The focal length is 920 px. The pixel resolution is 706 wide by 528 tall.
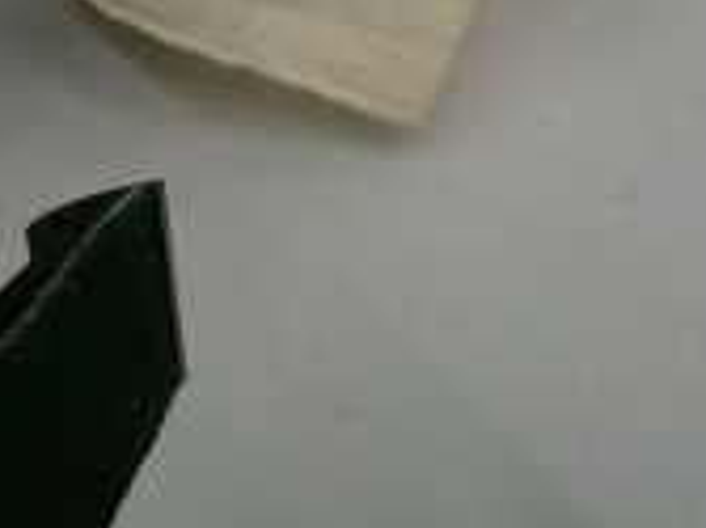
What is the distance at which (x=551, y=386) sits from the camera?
17.2 centimetres

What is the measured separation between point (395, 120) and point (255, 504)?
0.097 m

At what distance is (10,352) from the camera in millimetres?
74

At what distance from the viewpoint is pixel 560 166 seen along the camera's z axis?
0.689 ft

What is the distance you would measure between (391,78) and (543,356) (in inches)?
3.10

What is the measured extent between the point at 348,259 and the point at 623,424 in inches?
2.70

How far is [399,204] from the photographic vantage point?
0.210m

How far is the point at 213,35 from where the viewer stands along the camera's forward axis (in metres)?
0.224

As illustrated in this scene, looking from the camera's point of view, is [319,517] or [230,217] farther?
[230,217]

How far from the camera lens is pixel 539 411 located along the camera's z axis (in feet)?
0.555

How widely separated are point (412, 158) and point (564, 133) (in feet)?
0.122

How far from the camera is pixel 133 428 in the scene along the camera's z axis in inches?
3.69

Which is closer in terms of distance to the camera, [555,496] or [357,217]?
[555,496]

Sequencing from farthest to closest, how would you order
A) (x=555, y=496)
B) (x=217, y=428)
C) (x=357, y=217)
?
(x=357, y=217)
(x=217, y=428)
(x=555, y=496)

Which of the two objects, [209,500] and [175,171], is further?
[175,171]

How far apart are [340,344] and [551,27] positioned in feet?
0.379

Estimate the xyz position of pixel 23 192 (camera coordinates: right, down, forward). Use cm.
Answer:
(-7.9, -1.8, 23.2)

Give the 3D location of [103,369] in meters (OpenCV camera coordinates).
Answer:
(-0.023, 0.009, 0.088)

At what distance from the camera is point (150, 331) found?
0.099 m

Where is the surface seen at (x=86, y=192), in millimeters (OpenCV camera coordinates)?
(-63, -18, 228)

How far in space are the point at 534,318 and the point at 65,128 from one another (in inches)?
5.35

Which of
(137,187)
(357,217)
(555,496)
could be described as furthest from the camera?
(357,217)

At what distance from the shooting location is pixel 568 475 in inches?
6.32
